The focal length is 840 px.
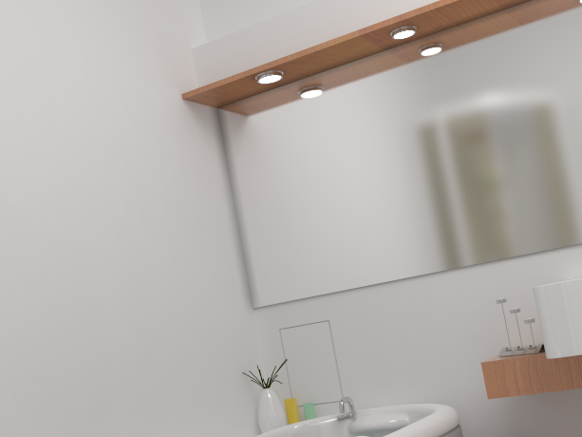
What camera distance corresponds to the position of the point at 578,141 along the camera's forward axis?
118 inches

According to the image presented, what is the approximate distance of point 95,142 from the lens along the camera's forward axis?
2.92 metres

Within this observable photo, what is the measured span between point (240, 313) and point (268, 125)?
0.80 m

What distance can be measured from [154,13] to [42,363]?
1.59 metres

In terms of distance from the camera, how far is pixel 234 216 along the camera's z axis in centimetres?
363

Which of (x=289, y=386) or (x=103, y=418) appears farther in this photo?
(x=289, y=386)

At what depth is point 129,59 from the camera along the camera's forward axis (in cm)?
321

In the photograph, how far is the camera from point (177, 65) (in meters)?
3.49

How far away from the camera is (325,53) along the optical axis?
3238 mm

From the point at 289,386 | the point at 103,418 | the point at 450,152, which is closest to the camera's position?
the point at 103,418

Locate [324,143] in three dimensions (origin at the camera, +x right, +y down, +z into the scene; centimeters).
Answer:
(13, -30, 346)

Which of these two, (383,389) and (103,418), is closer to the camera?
(103,418)

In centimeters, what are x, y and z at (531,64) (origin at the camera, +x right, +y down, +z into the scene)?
(86, -55, 308)

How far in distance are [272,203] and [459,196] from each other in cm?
80

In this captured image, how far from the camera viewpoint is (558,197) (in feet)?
9.89

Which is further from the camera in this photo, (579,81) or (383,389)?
(383,389)

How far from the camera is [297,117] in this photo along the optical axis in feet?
11.5

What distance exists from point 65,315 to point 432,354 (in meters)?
1.41

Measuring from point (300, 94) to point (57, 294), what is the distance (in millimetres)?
1412

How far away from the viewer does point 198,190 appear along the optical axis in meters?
3.42

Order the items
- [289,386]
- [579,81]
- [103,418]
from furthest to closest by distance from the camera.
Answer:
[289,386] → [579,81] → [103,418]

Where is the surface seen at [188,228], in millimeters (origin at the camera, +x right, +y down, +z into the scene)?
(-403, 40, 3299)

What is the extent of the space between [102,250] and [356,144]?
3.71 feet
